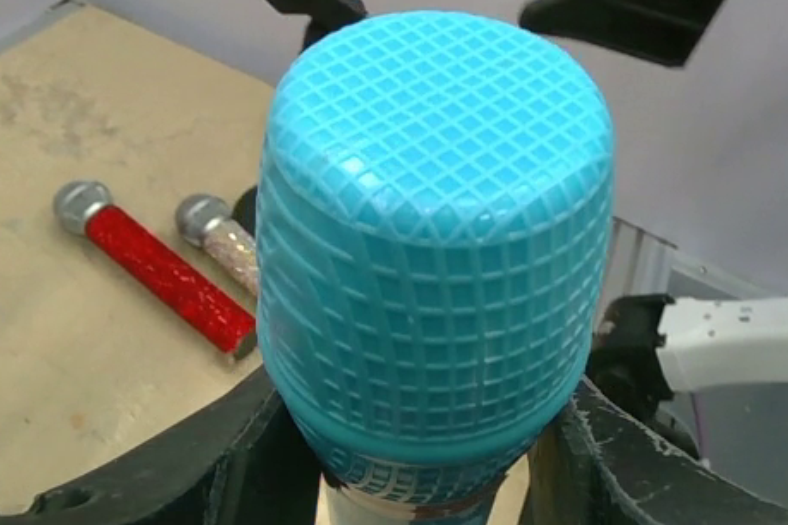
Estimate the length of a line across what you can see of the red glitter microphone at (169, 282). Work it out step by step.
Real span ≈ 23.0 cm
Endpoints: (62, 187), (248, 352)
Span in pixels = √((248 − 62)² + (352 − 187)²) = 249 px
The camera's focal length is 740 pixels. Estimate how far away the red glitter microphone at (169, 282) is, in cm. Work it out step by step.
Distance from the camera = focal length × real span ÷ span in pixels = 740 × 23.0 ÷ 249 = 68.4 cm
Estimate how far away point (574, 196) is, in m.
0.073
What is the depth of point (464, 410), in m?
0.082
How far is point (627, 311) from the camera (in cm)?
62.1
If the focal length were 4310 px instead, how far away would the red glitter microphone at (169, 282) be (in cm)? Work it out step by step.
Distance from the camera = focal length × real span ÷ span in pixels = 4310 × 23.0 ÷ 249 = 398.1 cm
